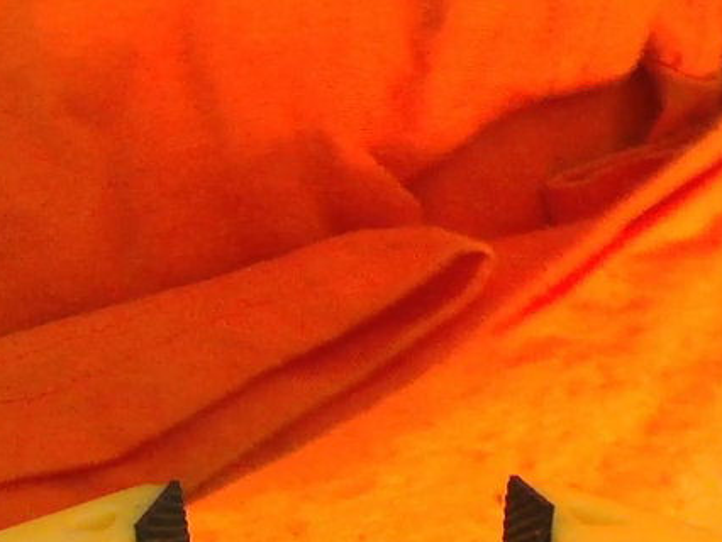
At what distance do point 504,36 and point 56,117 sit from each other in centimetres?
9.0

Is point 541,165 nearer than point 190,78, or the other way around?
point 190,78

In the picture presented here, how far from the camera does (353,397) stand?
126 millimetres

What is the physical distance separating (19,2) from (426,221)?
3.39 inches

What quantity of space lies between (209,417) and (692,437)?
4.49 inches

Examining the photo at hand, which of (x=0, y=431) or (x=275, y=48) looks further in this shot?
(x=275, y=48)

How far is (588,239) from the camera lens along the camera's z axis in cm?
14.2

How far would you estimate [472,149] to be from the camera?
0.479ft

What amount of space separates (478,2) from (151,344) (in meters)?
0.093

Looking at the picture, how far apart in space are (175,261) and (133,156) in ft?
0.068

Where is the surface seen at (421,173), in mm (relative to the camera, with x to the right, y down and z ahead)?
(13, -21, 142)

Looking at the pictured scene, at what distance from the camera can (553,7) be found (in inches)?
5.66

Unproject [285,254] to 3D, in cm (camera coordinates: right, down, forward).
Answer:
(-1.5, -0.3, 12.8)

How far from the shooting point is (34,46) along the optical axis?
111 millimetres

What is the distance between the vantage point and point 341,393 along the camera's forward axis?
124 millimetres

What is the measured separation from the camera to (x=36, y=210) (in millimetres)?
113

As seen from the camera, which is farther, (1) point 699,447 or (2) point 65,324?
(1) point 699,447

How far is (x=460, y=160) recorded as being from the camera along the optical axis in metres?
0.145

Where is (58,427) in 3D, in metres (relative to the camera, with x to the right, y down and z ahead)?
(-0.049, 0.025, 0.106)

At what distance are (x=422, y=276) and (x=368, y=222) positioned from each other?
0.017m

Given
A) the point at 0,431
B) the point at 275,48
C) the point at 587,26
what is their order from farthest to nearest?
the point at 587,26 > the point at 275,48 > the point at 0,431

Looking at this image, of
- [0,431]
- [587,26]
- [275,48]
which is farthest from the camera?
[587,26]

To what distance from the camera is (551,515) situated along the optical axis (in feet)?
0.257
